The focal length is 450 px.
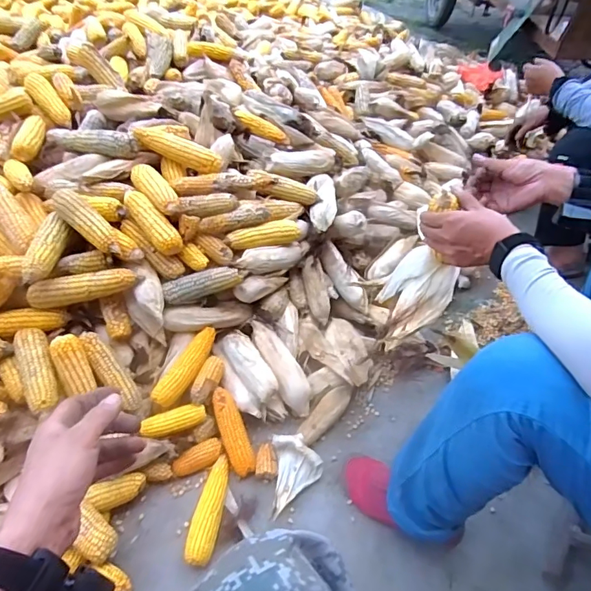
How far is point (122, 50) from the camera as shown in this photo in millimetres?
1403

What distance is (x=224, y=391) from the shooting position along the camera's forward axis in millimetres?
904

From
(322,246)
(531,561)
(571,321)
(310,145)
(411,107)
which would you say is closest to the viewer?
(571,321)

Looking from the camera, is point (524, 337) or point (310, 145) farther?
point (310, 145)

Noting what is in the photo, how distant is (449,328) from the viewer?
115.1 centimetres

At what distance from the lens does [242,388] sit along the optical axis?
89.9 centimetres

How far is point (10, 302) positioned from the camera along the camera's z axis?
33.70 inches

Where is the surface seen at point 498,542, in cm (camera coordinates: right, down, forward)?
(35.9, 43.5, 79.8)

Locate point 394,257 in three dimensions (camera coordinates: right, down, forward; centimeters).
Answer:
(24.6, -9.4, 112.8)

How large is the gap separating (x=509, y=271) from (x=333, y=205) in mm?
598

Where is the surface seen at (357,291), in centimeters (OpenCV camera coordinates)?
(14.8, -0.9, 108.1)

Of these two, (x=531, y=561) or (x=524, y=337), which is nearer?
(x=524, y=337)

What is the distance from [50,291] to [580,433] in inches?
33.65

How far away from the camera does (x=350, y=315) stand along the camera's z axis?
1.106m

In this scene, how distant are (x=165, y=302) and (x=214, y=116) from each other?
0.489 metres

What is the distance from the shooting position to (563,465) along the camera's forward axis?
488 mm

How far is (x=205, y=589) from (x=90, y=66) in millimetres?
1360

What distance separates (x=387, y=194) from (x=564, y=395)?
918 mm

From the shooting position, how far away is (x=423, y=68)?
212.9 cm

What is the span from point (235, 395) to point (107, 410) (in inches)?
20.44

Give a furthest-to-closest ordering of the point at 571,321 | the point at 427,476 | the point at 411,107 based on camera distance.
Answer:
the point at 411,107, the point at 427,476, the point at 571,321

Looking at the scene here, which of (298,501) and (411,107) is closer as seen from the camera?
(298,501)

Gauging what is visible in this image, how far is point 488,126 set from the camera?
168.9cm
